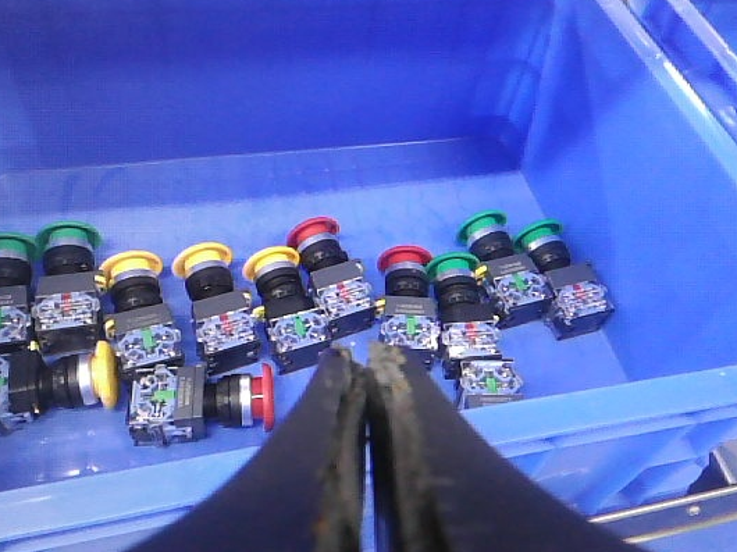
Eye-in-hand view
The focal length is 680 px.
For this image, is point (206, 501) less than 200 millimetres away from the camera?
Yes.
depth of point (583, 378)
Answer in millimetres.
446
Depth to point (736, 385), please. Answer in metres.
0.270
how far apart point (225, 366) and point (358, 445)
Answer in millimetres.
316
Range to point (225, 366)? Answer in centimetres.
41.4
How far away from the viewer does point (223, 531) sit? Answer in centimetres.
6.9
